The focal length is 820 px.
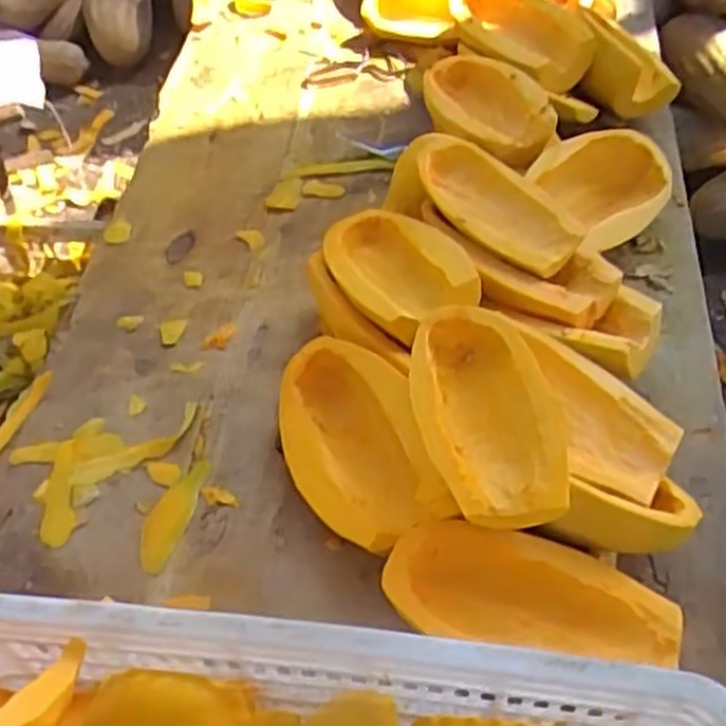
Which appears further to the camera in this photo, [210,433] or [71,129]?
[71,129]

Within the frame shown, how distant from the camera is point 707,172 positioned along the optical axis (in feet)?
4.607

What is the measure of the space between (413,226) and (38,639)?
19.96 inches

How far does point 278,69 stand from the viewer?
3.903 ft

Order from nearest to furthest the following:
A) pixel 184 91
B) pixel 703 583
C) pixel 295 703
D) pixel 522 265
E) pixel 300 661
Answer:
pixel 300 661, pixel 295 703, pixel 703 583, pixel 522 265, pixel 184 91

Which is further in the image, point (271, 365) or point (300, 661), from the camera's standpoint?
point (271, 365)

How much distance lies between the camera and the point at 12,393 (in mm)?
1051

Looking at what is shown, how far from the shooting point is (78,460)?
81.0cm

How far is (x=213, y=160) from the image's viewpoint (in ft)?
3.603

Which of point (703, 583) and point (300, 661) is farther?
point (703, 583)

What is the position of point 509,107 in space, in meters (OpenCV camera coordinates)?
(0.176, -0.306, 0.975)

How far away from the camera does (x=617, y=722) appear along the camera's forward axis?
511 mm

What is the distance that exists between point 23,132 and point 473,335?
1.297 metres

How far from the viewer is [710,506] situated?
0.744m

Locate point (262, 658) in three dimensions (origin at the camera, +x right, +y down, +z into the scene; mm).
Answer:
(-62, 183, 508)

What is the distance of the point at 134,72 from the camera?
1848mm

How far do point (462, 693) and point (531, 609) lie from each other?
0.542 ft

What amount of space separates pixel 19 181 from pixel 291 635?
1.364 m

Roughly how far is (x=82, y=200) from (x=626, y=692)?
4.587 ft

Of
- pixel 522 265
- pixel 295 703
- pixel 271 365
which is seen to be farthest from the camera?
pixel 271 365

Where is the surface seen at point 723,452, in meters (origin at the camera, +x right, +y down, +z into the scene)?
(0.347, 0.087, 0.784)

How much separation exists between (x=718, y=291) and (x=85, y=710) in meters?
1.136

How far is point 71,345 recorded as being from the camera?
89.5 cm
